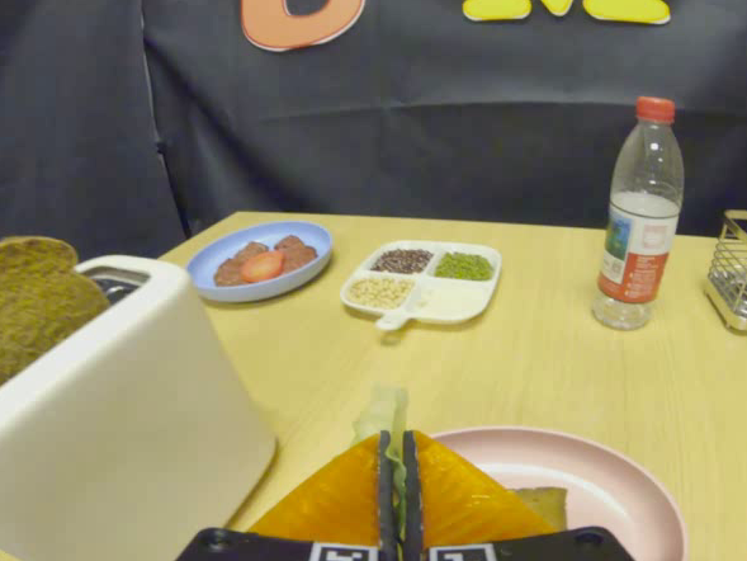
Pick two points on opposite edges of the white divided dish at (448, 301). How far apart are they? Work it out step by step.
Physical size ≈ 16.1 cm
Edge pixels: (350, 276), (494, 286)
Apparent size = √((494 - 350)² + (286 - 276)²) = 144 px
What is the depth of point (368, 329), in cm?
38.6
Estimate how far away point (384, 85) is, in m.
0.662
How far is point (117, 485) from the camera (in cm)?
11.4
